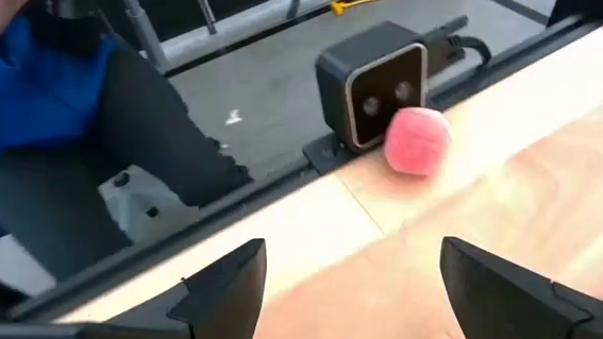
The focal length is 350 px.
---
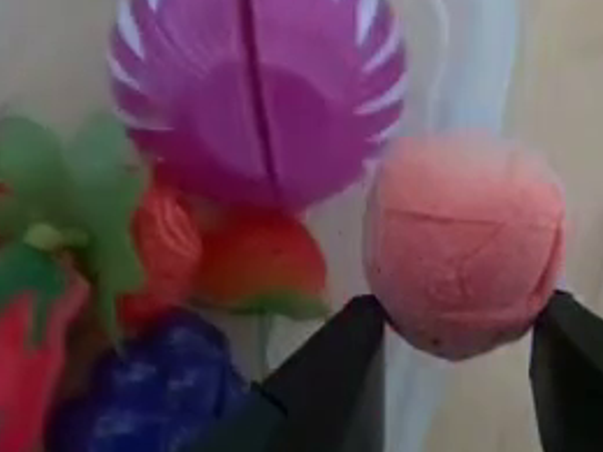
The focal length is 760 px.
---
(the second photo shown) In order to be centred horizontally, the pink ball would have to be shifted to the left.
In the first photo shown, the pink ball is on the right.
